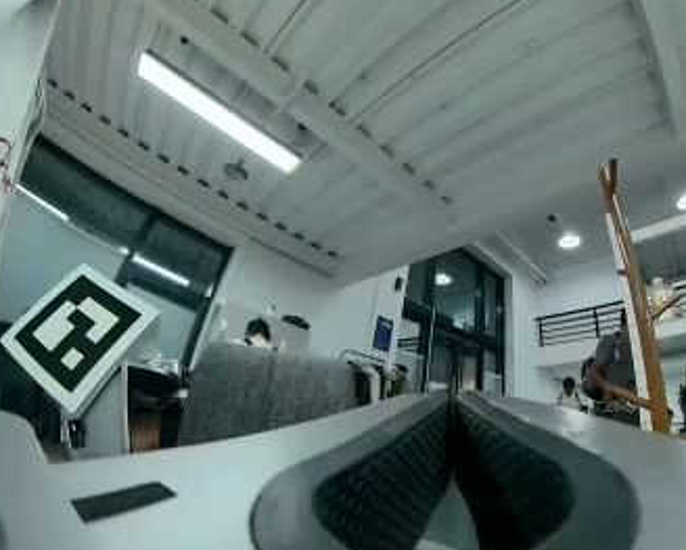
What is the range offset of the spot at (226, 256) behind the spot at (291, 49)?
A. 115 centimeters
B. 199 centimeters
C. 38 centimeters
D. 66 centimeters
B
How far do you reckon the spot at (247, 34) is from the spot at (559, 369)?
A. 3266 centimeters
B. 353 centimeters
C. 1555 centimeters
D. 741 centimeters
D
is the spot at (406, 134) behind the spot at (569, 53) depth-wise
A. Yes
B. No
A
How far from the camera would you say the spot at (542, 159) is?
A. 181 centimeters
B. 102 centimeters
A
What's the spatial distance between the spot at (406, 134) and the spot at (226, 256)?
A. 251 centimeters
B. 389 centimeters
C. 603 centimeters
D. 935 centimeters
A
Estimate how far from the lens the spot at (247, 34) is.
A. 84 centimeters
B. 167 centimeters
B
